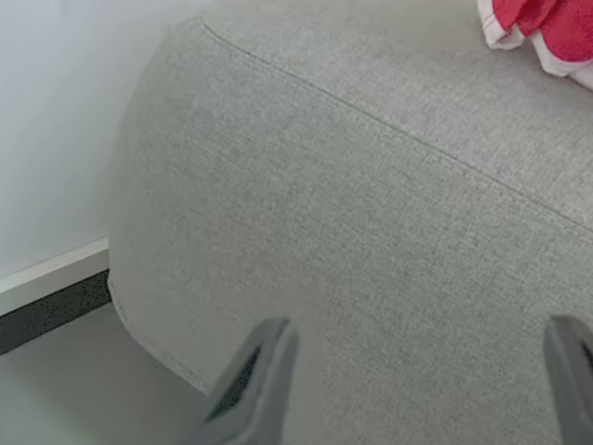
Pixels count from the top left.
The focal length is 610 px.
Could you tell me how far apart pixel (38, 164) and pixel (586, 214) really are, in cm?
about 41.2 centimeters
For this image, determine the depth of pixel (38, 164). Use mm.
about 510 millimeters
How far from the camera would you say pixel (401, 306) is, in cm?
about 29.0 centimeters
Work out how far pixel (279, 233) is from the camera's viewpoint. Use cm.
about 32.7 centimeters
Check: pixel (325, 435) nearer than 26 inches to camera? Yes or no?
yes
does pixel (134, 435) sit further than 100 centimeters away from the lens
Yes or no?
no
